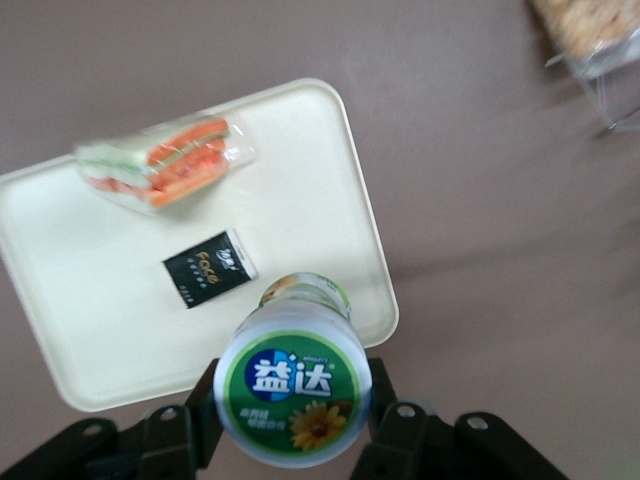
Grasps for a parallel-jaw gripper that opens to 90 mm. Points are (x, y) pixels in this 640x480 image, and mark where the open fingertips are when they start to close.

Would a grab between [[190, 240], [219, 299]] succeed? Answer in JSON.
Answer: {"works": true}

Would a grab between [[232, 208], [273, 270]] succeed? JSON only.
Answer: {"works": false, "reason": "slips"}

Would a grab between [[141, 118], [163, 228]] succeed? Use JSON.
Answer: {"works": true}

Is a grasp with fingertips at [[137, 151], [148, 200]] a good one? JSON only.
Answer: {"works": false, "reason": "too_narrow"}

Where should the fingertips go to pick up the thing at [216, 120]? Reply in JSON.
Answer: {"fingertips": [[116, 135], [151, 221]]}

